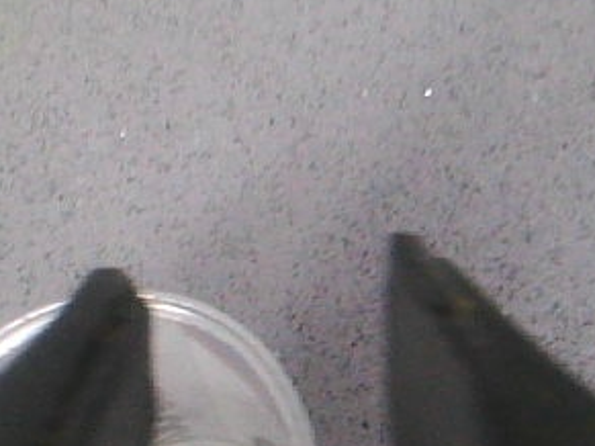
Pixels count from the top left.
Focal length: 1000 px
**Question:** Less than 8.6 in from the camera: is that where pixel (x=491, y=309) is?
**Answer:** Yes

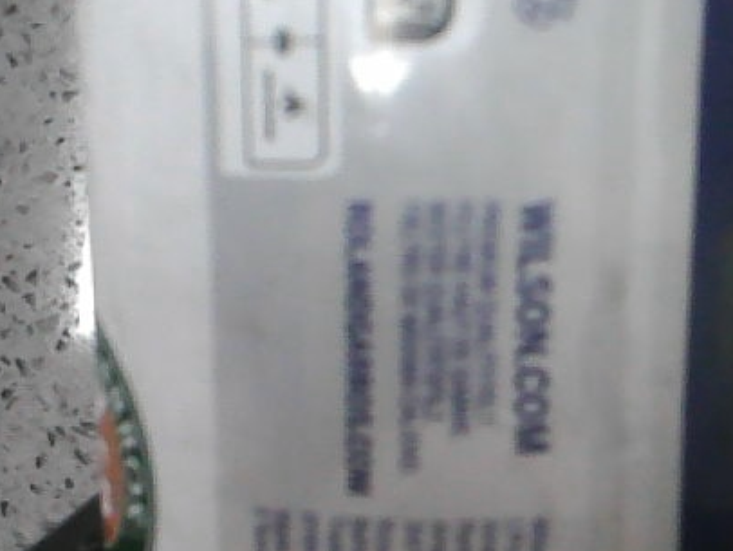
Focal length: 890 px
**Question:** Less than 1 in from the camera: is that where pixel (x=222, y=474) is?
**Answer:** No

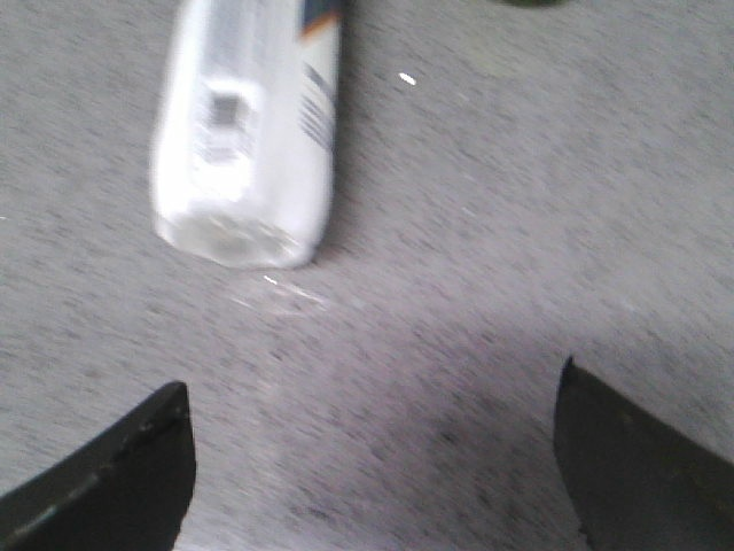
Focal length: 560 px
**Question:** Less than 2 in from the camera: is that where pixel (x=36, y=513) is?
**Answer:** No

